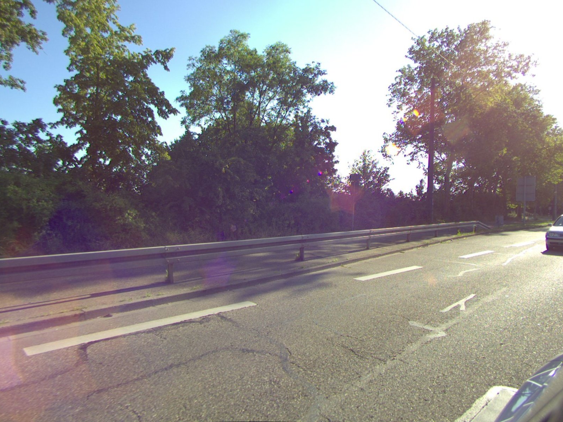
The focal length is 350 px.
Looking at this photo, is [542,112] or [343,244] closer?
[343,244]

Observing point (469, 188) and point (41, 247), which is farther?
point (469, 188)

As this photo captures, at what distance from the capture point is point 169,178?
11.0 metres

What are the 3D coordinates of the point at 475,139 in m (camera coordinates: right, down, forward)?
(16.39, -5.89, 30.79)

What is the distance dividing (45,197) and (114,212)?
165cm

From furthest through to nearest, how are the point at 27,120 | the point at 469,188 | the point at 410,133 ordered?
1. the point at 469,188
2. the point at 410,133
3. the point at 27,120

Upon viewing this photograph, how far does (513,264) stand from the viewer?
986 cm

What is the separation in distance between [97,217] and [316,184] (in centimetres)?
1619

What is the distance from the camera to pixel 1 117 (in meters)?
8.86

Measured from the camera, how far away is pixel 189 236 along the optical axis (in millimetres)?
10708

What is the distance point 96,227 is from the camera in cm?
870

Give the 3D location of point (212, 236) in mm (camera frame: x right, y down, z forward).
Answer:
(-2289, 807, 11483)

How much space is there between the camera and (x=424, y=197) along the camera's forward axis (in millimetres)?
30305

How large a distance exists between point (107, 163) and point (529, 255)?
16467 millimetres

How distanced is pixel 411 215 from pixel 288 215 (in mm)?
13594

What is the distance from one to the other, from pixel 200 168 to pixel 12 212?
20.0 ft

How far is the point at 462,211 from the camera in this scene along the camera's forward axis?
34435 millimetres

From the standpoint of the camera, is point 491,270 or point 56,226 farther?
point 491,270

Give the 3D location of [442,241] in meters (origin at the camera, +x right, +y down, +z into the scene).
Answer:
(7.16, 1.32, 16.14)

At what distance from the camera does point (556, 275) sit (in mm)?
8222

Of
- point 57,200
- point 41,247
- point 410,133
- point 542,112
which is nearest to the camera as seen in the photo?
point 41,247

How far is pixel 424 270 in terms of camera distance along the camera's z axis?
28.4ft

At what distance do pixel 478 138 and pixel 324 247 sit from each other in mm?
24342
